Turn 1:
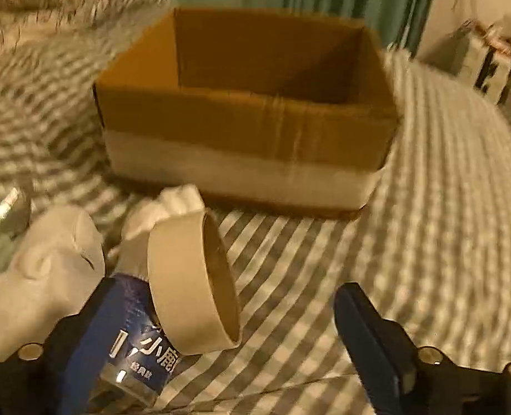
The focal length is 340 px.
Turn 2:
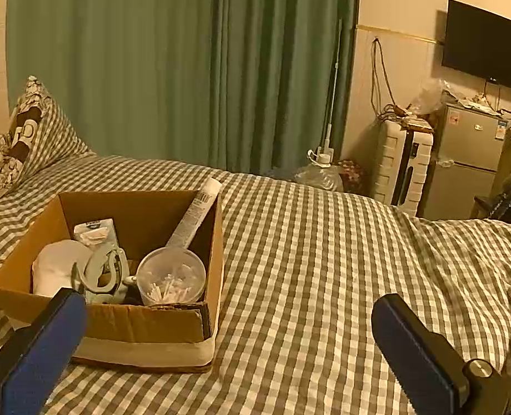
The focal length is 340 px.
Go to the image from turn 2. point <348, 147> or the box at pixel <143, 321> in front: box at pixel <143, 321>
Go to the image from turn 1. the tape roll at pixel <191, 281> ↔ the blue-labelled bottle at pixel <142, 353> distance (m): 0.045
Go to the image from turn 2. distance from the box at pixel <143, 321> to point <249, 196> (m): 0.382
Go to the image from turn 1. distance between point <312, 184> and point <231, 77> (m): 0.204
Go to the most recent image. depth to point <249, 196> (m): 0.618
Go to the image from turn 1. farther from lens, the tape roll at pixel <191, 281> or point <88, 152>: point <88, 152>
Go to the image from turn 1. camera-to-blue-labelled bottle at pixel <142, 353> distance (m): 0.152
